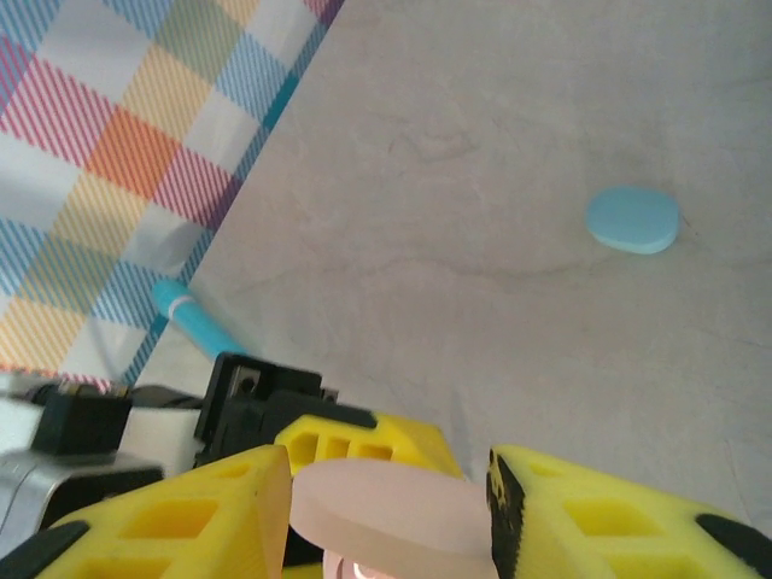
[request] Robot, is the lid seen at column 393, row 513 under 26 millimetres from your finger tips? Yes or no?
[reply] Yes.
